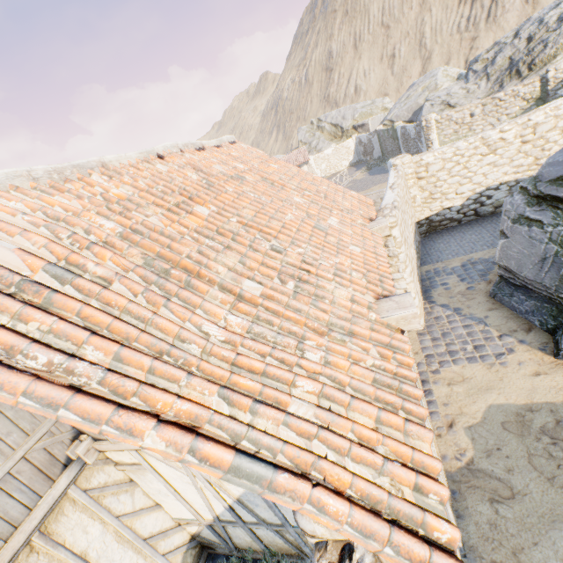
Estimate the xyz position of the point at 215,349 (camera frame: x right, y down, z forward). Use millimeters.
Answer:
(-467, 480, 1981)

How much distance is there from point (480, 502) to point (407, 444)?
329 centimetres

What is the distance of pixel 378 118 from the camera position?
35031 millimetres

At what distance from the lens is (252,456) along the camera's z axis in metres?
1.52

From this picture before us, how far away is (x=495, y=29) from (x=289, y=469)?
193 feet

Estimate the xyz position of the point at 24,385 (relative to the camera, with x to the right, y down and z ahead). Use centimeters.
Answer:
(-128, 52, 140)

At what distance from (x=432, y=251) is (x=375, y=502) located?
1009 cm

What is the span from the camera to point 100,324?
73.6 inches

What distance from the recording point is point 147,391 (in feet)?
5.27

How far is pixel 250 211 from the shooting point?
4191 millimetres

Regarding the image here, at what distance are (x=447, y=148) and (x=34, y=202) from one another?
38.0 feet

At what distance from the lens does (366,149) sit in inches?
1328

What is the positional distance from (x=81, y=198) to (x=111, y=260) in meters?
1.17

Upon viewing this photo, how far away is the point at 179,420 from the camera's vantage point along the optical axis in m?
1.58

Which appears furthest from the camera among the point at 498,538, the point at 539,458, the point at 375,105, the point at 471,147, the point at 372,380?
the point at 375,105

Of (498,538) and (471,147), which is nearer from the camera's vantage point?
(498,538)

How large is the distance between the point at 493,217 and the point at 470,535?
10.2 metres

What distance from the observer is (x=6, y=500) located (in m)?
2.71

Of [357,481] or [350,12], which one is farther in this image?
[350,12]

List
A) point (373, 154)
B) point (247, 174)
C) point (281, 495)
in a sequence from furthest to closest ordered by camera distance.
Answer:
point (373, 154) → point (247, 174) → point (281, 495)

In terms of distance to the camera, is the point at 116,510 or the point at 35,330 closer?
the point at 35,330

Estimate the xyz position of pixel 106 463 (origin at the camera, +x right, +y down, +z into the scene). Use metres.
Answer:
(-2.32, 2.40, 3.72)

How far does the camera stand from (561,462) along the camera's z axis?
3.91 metres
